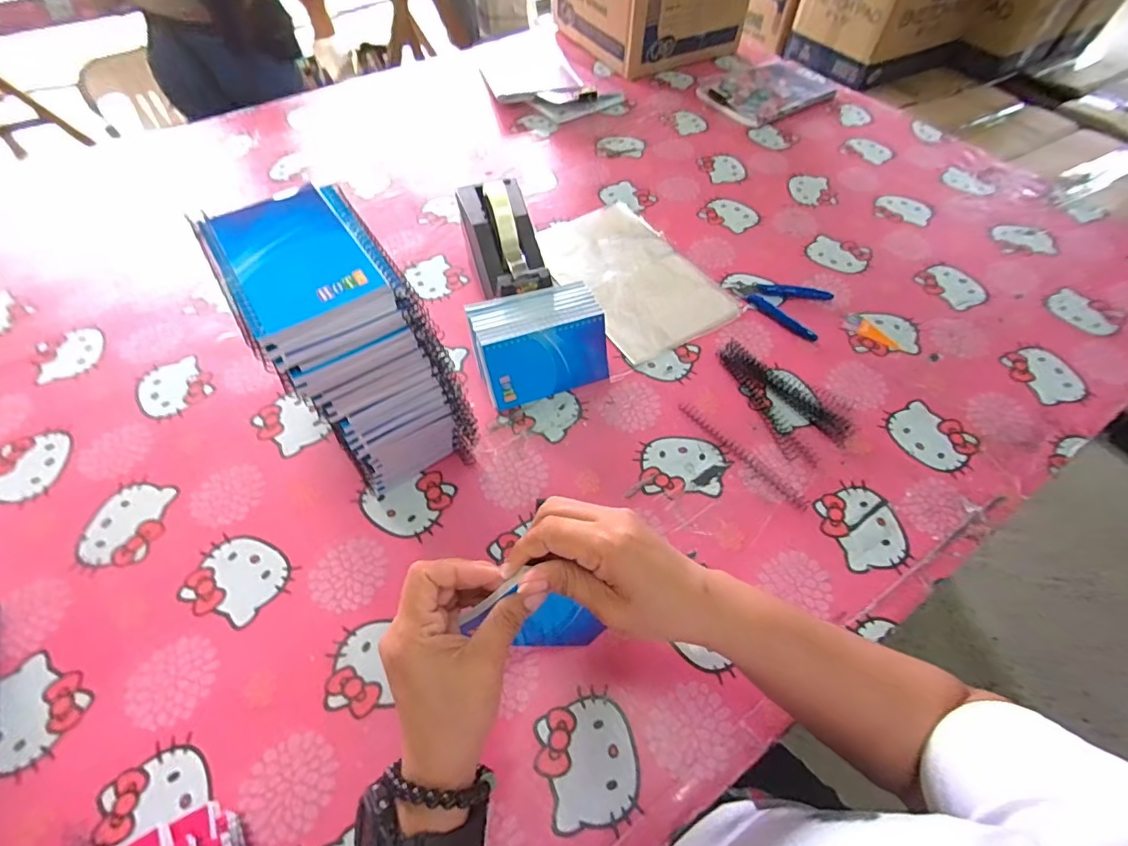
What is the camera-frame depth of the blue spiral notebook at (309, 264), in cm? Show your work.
Edges: (262, 201), (326, 338)
Physical size across the view ≈ 10.0 cm
Size in pixels = √((326 − 262)² + (338 − 201)²) = 151 px
Focal length ≈ 500 px
Distance = focal length × physical size / size in pixels = 500 × 10.0 / 151 = 33.1 cm
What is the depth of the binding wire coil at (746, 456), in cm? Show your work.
Edges: (679, 408), (806, 507)
Physical size across the view ≈ 16.5 cm
Size in pixels = √((806 − 679)² + (507 − 408)²) = 161 px
Distance = focal length × physical size / size in pixels = 500 × 16.5 / 161 = 51.2 cm
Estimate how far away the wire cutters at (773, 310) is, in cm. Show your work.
Edges: (731, 289), (833, 298)
Physical size across the view ≈ 12.8 cm
Size in pixels = √((833 − 731)² + (298 − 289)²) = 102 px
Distance = focal length × physical size / size in pixels = 500 × 12.8 / 102 = 62.7 cm
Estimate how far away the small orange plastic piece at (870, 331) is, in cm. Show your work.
Edges: (846, 318), (902, 350)
Physical size across the view ≈ 7.8 cm
Size in pixels = √((902 − 846)² + (350 − 318)²) = 64 px
Distance = focal length × physical size / size in pixels = 500 × 7.8 / 64 = 60.9 cm
